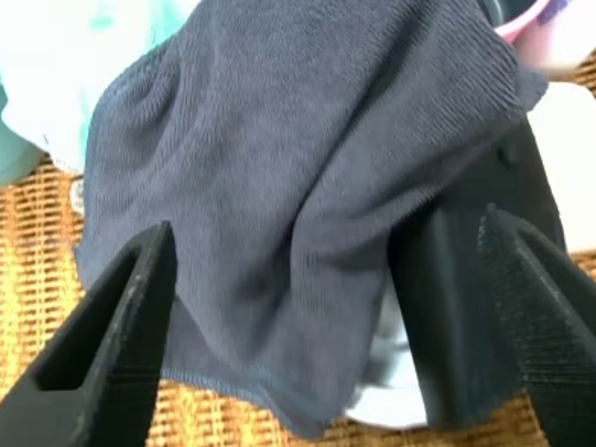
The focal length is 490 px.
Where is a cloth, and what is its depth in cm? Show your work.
Location: (297, 174)
Edge pixels: (134, 65), (394, 224)
Span in the image = √((394 − 134)² + (224 − 65)²) = 305 px
Actual span ≈ 10.5 cm
Distance = focal length × actual span ÷ span in the image = 490 × 10.5 ÷ 305 = 16.9 cm
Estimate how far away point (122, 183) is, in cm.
18.1
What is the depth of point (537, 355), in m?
0.098
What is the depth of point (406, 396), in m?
0.191
